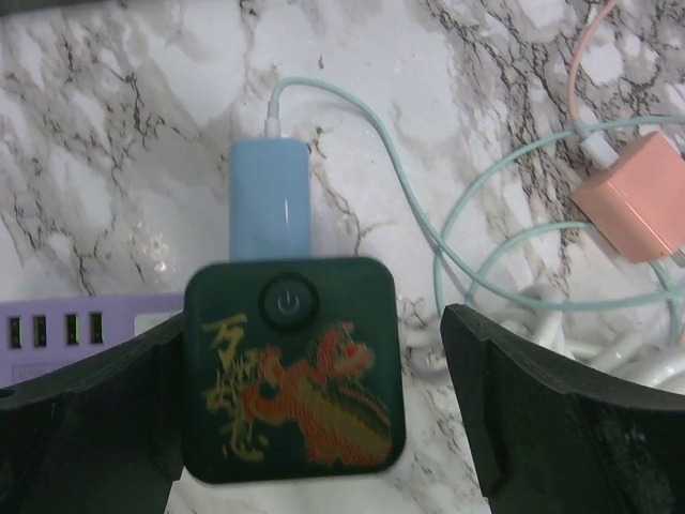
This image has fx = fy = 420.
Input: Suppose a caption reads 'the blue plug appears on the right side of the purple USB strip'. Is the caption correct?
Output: yes
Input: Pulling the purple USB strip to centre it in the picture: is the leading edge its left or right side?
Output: right
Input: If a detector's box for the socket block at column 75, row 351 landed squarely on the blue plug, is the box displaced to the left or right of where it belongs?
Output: right
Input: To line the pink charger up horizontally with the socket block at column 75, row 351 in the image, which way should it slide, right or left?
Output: left
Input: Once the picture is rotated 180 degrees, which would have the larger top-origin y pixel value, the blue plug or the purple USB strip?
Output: the blue plug
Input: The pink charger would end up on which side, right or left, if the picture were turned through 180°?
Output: left
